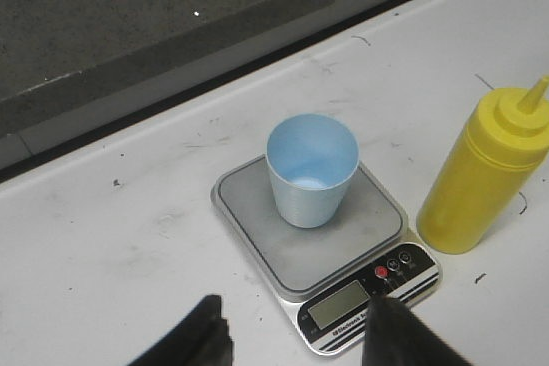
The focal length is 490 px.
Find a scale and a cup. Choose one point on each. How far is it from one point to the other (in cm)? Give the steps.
Scale: at (324, 272), depth: about 42.5 cm
Cup: at (313, 149), depth: about 42.6 cm
Difference across the image: about 10.7 cm
Depth difference = 42.6 - 42.5 = 0.1 cm
Distance = sqrt(difference across the image^2 + depth difference^2) = sqrt(10.7^2 + 0.1^2) = 10.7 cm
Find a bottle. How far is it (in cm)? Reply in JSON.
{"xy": [506, 139], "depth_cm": 34.3}
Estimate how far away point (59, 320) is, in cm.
42.9
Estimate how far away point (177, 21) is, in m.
0.49
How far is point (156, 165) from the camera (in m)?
0.52
